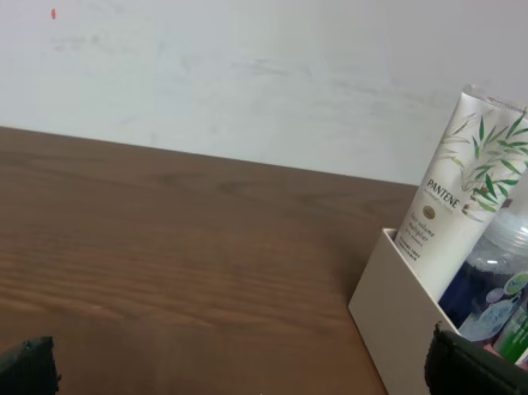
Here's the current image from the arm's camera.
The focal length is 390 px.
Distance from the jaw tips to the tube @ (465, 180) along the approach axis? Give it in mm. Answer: 169 mm
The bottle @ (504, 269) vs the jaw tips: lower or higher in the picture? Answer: higher
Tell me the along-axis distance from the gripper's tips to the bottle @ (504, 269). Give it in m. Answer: 0.175 m
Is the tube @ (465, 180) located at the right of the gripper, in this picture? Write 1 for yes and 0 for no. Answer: 1
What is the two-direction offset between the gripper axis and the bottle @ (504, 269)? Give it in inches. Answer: 8.1 in right, then 3.7 in down
